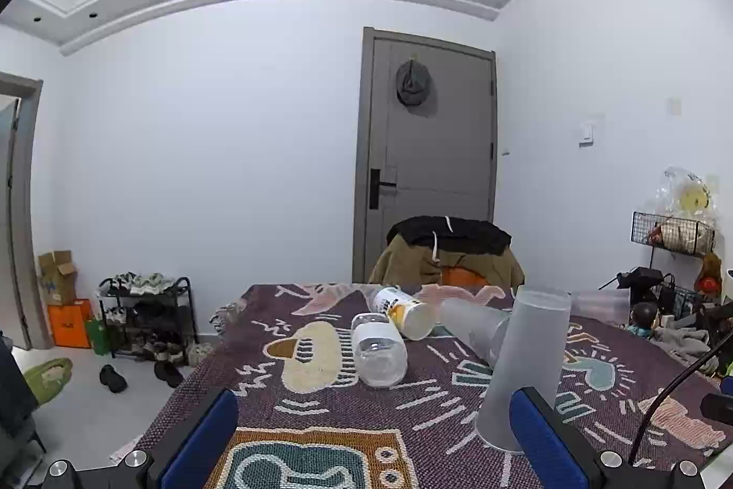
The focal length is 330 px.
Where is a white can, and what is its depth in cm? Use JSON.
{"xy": [414, 318], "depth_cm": 50.5}
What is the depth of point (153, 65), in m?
1.33
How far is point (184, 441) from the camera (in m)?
0.07
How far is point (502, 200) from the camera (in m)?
1.82
